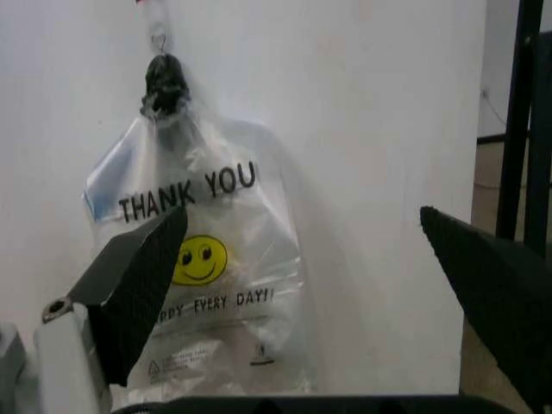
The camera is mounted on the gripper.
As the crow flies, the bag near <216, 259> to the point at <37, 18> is 41 cm.
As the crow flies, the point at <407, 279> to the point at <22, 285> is 75 cm.
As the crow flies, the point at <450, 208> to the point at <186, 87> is 48 cm.
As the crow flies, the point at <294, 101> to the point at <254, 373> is 33 cm.
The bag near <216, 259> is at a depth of 45 cm.
